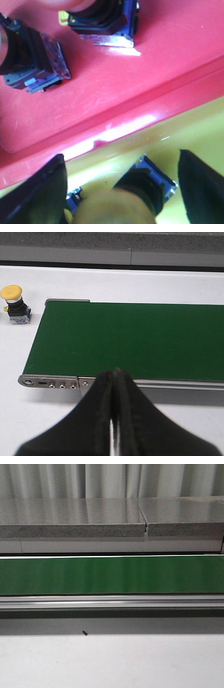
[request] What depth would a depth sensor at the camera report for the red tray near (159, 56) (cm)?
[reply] about 16.0 centimeters
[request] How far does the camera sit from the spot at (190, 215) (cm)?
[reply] about 10.0 centimeters
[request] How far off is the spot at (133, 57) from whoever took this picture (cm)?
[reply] about 16.6 centimeters
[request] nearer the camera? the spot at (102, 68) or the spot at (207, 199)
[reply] the spot at (207, 199)
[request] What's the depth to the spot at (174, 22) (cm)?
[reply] about 15.7 centimeters
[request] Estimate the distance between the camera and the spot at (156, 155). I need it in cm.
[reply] about 16.4 centimeters
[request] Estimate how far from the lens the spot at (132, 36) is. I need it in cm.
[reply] about 15.1 centimeters
